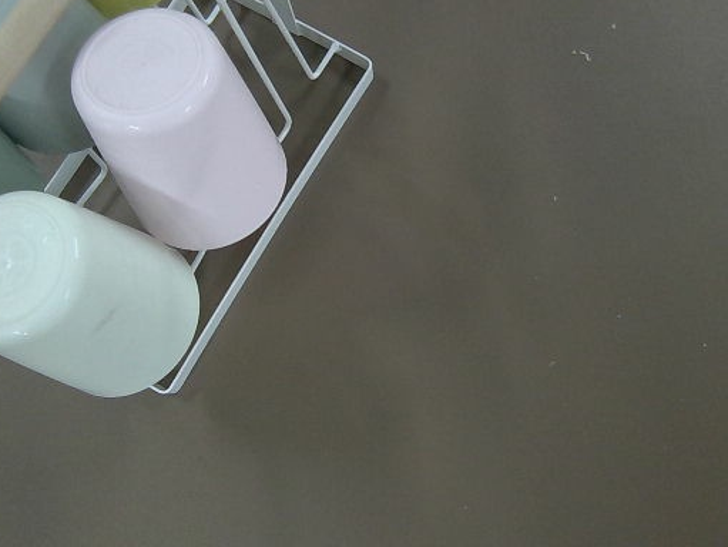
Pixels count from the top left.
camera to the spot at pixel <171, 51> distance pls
Looks like 0.243 m.
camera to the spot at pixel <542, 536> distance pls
Looks like 0.351 m.
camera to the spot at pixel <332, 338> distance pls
Looks like 0.379 m.
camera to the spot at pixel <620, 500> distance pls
Looks like 0.352 m.
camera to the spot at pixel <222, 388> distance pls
Looks like 0.378 m.
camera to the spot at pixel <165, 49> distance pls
Looks like 0.243 m.
